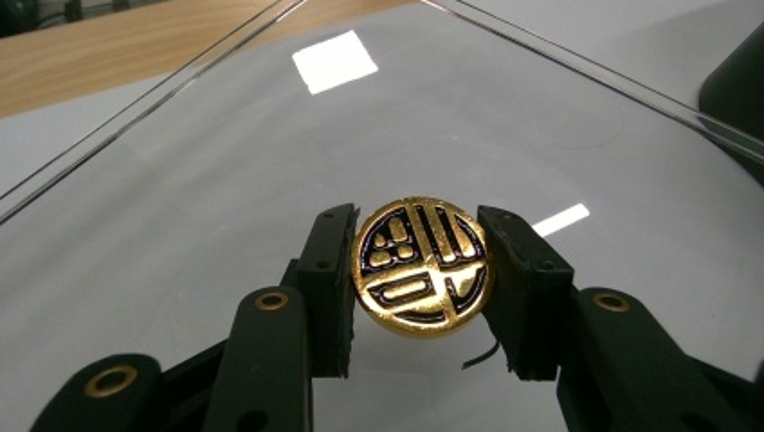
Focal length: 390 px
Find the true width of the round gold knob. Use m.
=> 0.031
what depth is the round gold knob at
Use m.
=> 0.089
